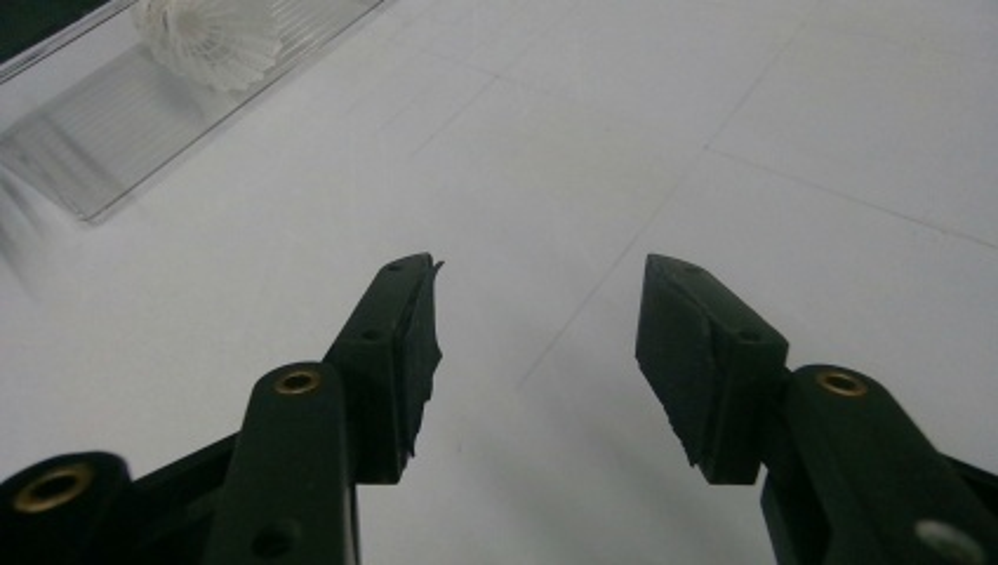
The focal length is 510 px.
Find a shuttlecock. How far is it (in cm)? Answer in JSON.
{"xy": [213, 41], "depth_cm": 32.1}
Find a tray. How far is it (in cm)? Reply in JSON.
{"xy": [107, 142], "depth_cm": 31.4}
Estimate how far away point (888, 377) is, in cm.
15.9
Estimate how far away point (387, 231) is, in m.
0.232
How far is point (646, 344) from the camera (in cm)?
10.2
